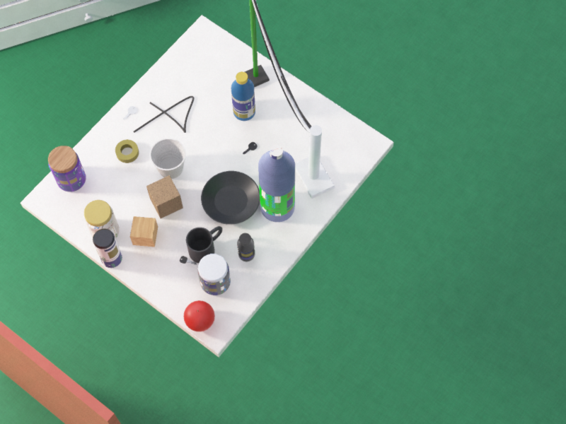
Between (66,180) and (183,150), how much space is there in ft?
0.990

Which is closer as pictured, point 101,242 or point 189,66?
point 101,242

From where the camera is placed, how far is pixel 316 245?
3.433 metres

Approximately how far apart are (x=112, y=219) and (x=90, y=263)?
886mm

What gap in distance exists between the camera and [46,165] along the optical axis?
3.557m

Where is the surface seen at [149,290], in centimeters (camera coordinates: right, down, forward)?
(-32.9, 19.5, 259.2)

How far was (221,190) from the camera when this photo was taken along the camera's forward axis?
2699mm

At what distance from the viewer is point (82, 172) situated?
2.667 metres

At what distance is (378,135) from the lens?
9.078ft

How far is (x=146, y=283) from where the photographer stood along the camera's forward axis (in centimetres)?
260.0

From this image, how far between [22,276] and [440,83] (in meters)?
1.567

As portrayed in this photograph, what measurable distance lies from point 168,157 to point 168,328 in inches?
30.64

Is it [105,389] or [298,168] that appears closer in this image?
[298,168]

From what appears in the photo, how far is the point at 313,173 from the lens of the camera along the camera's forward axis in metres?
2.665

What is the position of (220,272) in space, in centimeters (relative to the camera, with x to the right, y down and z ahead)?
(-14.9, 14.4, 250.2)

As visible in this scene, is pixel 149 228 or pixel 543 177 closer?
pixel 149 228

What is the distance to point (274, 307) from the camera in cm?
334.7

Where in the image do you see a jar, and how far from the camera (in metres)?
[214, 274], 2.500 metres
